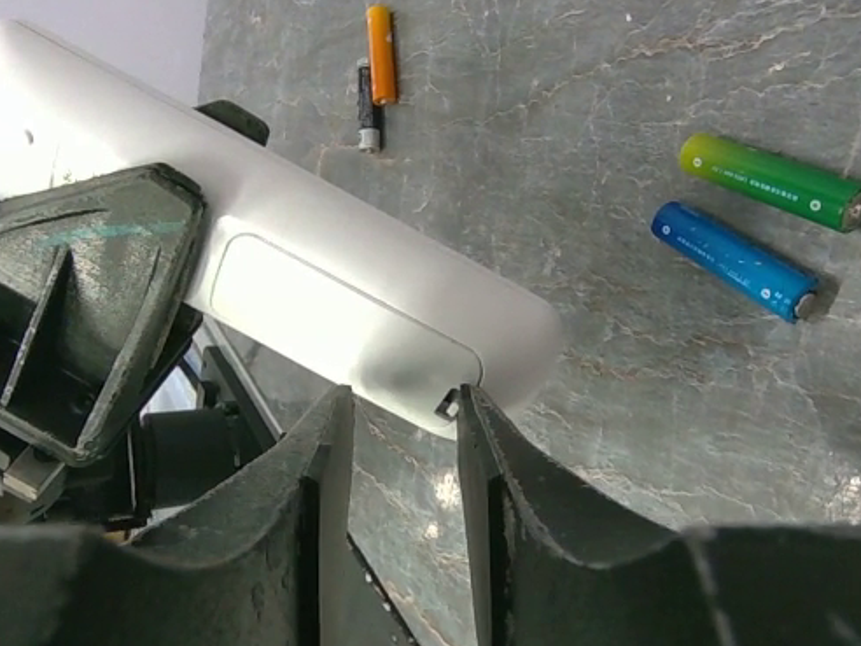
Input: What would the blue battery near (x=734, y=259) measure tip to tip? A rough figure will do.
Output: 4cm
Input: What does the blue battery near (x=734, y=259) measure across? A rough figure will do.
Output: 1cm
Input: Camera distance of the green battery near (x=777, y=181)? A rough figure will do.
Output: 15cm
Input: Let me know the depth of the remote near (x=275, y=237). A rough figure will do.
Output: 14cm
